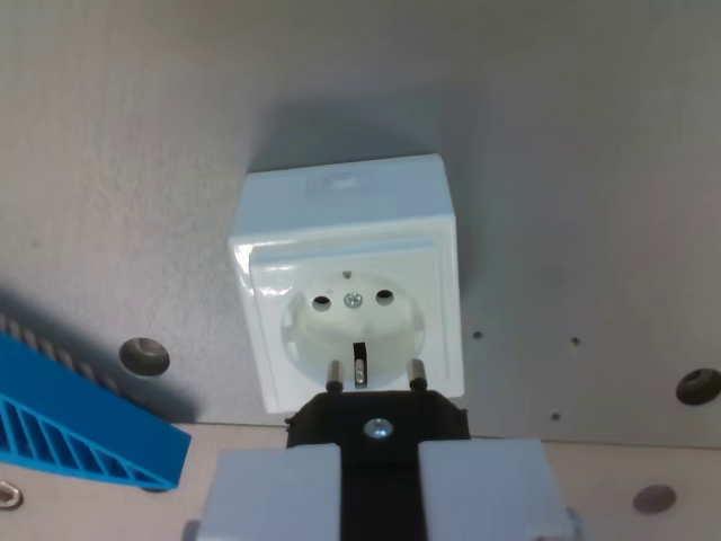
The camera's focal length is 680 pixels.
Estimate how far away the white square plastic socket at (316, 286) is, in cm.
18.5
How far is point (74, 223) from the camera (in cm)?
22.8
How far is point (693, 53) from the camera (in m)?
0.197
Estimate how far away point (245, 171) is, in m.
0.217
